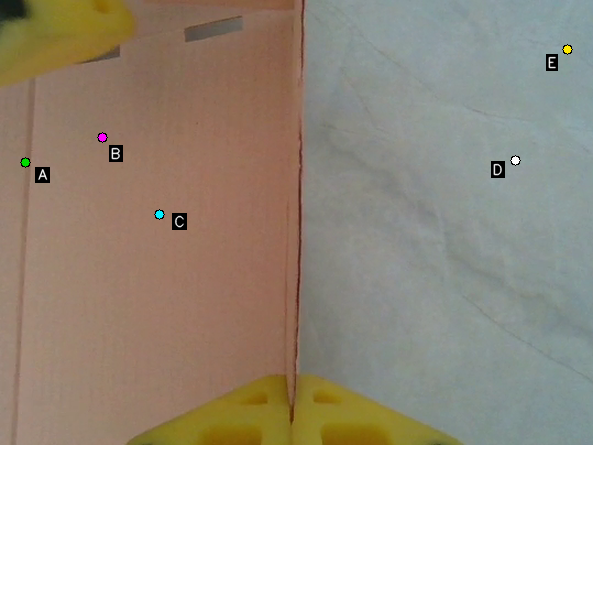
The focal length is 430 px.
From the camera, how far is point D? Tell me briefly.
168 millimeters from the camera.
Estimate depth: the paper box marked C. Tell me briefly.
149 millimeters, roughly.
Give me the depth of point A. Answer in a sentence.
It's 151 millimeters away.
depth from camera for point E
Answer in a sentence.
It's about 174 millimeters away.
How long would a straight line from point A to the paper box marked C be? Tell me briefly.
About 52 millimeters apart.
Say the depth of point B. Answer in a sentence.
The camera is 153 millimeters from point B.
